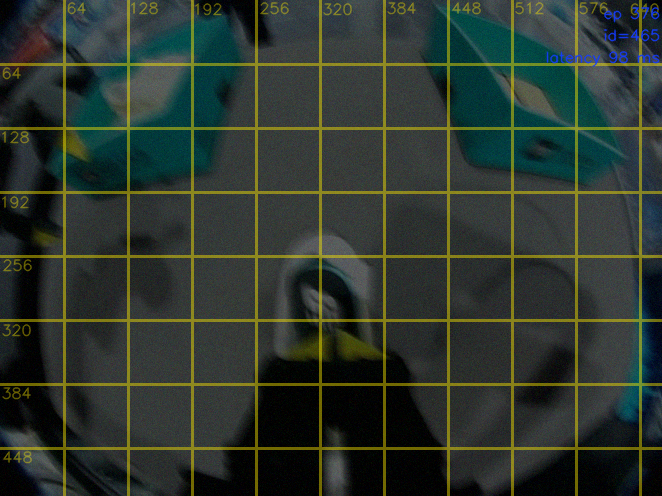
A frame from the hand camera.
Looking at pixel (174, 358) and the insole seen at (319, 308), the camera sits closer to the insole seen at (319, 308).
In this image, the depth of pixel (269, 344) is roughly 27.5 centimeters.
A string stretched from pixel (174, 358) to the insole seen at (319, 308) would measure 24.7 centimeters.
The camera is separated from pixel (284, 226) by 30.8 centimeters.
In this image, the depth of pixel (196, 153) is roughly 29.5 centimeters.
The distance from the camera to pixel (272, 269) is 29.6 centimeters.
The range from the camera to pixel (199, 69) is 24.6 centimeters.
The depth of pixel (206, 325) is 28.2 centimeters.
